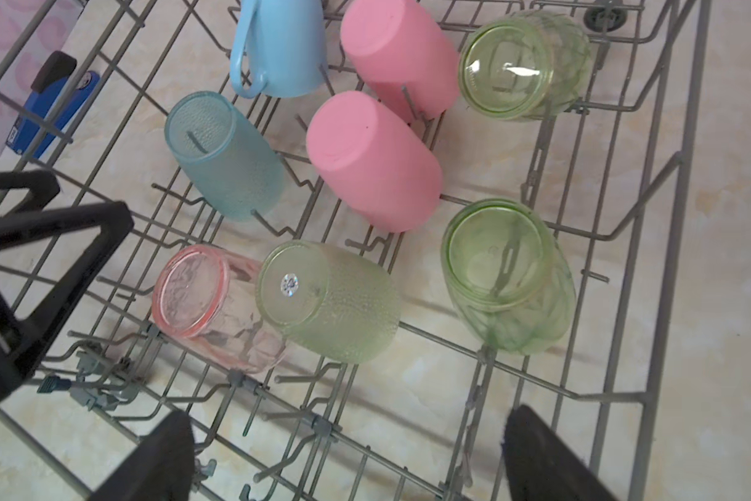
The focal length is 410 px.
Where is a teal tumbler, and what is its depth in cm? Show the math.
Position in the image: (230, 162)
Edges: (181, 99), (267, 211)
Size in the image = sqrt((267 - 181)**2 + (211 - 99)**2) = 141 px
Actual size ~ 12.2 cm
Depth = focal length * actual size / size in the image = 410 * 12.2 / 141 = 35.5 cm
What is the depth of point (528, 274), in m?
0.225
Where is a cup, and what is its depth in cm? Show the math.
Position in the image: (398, 47)
Edges: (354, 0), (448, 106)
Size in the image = sqrt((448 - 354)**2 + (106 - 0)**2) = 142 px
Actual size ~ 11.7 cm
Depth = focal length * actual size / size in the image = 410 * 11.7 / 142 = 33.8 cm
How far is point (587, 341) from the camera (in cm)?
32.2
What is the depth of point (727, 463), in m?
0.274
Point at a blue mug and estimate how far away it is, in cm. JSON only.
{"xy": [279, 29], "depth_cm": 36.8}
